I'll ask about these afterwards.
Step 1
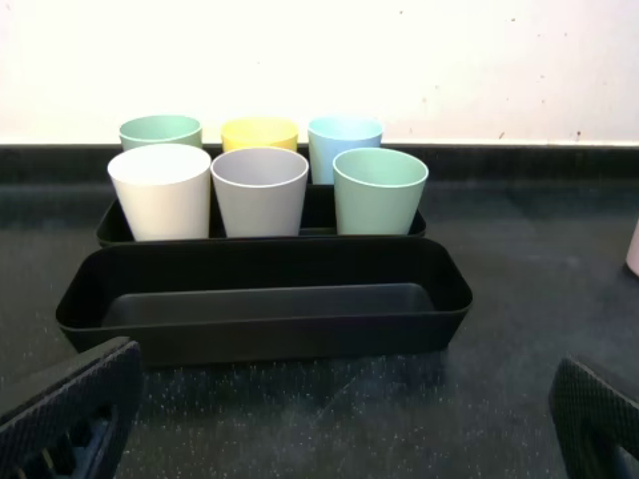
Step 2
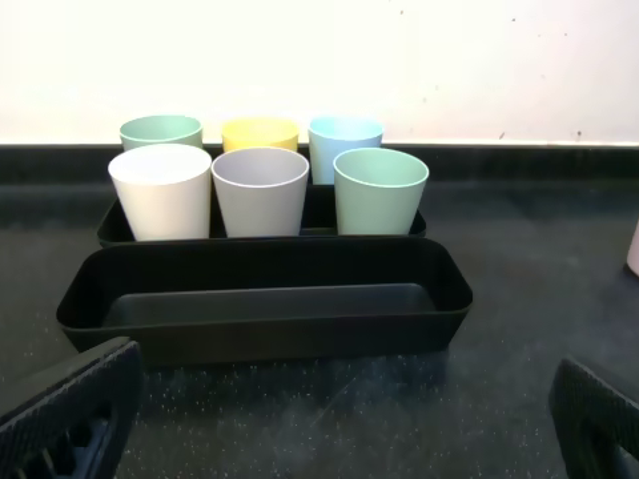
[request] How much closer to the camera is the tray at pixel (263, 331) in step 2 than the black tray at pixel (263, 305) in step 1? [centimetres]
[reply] 6.5
